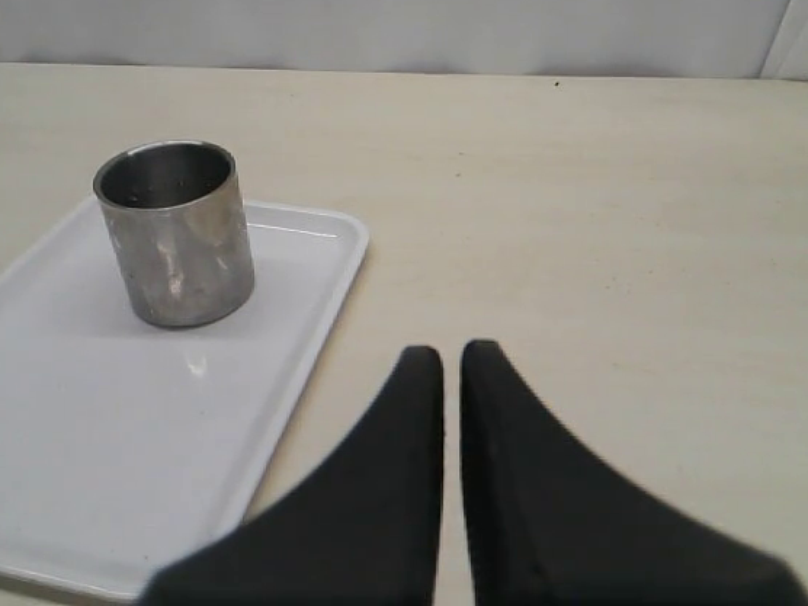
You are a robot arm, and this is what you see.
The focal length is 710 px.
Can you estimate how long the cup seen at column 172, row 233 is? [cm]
10.7 cm.
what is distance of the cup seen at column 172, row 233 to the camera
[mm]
361 mm.
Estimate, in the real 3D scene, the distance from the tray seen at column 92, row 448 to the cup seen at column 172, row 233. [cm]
10.6 cm.
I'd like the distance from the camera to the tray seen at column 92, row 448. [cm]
33.1 cm.
